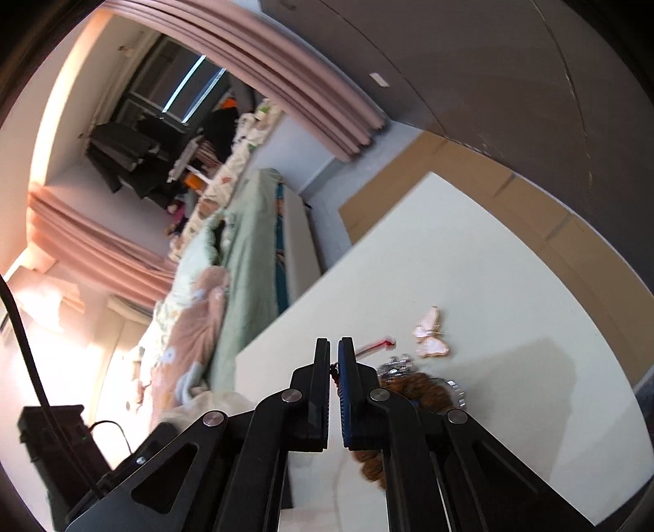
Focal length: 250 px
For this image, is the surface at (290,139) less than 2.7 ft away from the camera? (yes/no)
no
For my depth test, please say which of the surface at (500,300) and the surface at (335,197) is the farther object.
the surface at (335,197)
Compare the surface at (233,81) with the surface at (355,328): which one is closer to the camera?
the surface at (355,328)
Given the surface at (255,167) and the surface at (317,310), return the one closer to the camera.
the surface at (317,310)
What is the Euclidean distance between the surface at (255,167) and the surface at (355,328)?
5.2 ft
